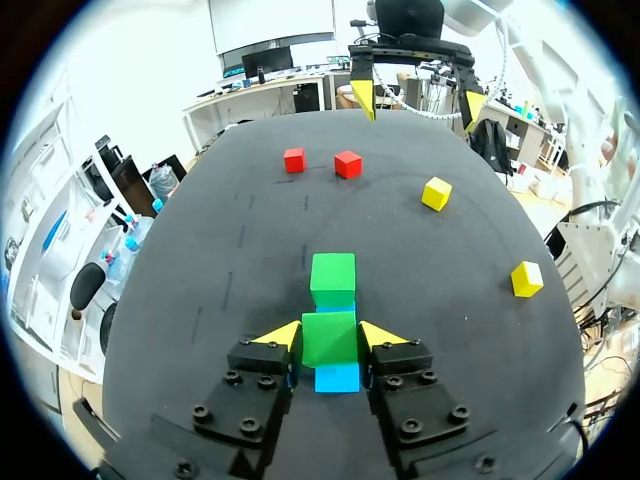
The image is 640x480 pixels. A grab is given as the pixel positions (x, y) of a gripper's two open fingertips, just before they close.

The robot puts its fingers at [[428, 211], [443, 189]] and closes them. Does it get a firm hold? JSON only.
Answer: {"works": true}

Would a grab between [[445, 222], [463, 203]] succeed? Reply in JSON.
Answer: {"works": false, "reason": "misses"}

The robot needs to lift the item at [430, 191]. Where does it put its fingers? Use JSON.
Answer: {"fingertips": [[414, 200], [453, 196]]}

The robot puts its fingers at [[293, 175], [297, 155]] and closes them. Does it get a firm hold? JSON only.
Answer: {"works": true}

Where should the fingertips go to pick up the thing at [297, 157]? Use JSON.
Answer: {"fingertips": [[281, 166], [311, 163]]}

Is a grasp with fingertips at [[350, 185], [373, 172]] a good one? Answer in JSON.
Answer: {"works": false, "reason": "misses"}

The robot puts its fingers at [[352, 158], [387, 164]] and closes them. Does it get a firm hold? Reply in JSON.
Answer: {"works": false, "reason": "misses"}

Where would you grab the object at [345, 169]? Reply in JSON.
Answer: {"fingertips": [[329, 168], [365, 175]]}

